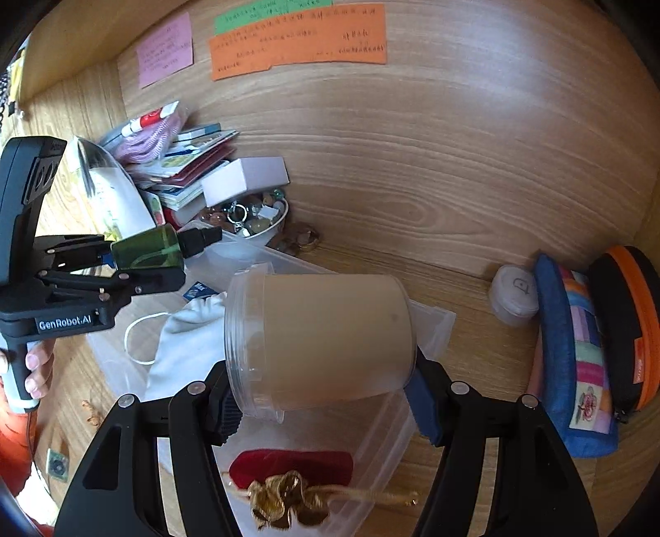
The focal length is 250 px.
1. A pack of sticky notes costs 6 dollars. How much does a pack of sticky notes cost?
It costs 6 dollars.
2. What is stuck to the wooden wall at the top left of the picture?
Paper notes with writing
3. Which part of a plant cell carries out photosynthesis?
The chloroplast
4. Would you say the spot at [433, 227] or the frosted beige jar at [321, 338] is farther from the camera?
The spot at [433, 227].
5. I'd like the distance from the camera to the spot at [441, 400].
About 2.8 in.
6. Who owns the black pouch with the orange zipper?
Can't tell from the photo
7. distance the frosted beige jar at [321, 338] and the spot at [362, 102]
I get 8.3 in.
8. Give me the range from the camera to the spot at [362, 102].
The spot at [362, 102] sits about 7.6 in away.
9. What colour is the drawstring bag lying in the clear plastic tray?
The drawstring bag is white.
